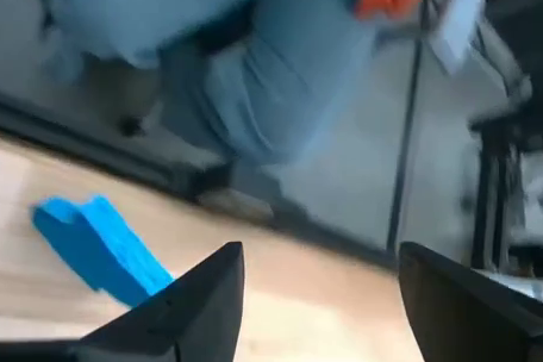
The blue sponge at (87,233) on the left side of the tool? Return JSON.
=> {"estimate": true}
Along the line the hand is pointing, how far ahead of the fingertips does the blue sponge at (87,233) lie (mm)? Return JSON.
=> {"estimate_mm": 58}
